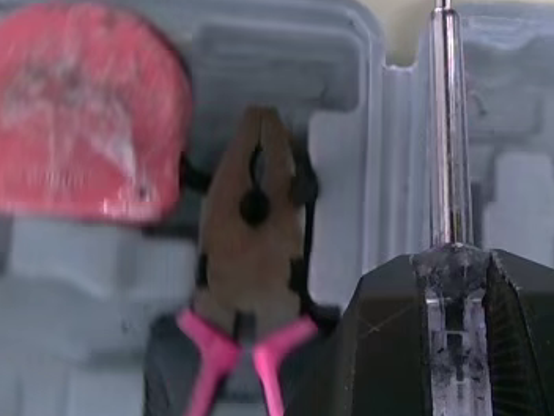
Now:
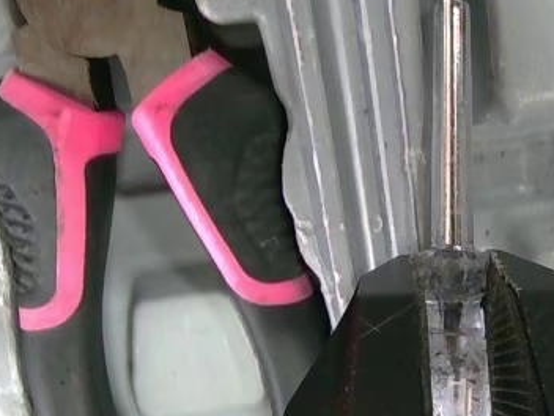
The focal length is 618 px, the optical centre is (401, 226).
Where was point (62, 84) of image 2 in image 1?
[217, 323]
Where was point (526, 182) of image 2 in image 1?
out of view
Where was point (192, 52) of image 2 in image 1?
[299, 316]
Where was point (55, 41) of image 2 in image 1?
[221, 299]
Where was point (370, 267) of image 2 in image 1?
out of view
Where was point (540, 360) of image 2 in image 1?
on the gripper
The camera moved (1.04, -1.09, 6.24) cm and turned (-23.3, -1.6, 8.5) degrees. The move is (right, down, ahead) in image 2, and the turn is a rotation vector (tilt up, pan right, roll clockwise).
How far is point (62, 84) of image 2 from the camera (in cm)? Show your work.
Same point in image 1: (217, 323)
Lens distortion: too large to triangulate
Depth by eye ≈ 9.8 cm
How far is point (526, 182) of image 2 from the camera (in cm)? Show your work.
Same point in image 1: out of view, so can't triangulate
Depth by eye ≈ 11.7 cm
